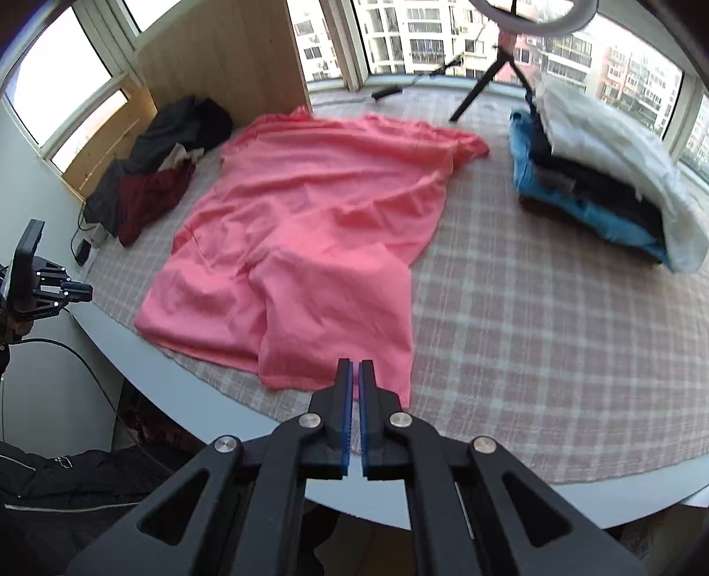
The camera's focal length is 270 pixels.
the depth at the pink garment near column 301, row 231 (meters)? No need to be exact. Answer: Approximately 0.34 meters.
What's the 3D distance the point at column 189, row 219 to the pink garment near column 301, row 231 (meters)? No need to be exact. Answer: It comes to 0.24 meters.
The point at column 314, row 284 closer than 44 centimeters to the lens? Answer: Yep.
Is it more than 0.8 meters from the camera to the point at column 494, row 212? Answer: Nope.
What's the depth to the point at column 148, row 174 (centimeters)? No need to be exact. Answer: 52 centimeters or so.
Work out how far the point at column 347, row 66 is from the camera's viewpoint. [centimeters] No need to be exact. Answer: 48 centimeters, roughly.
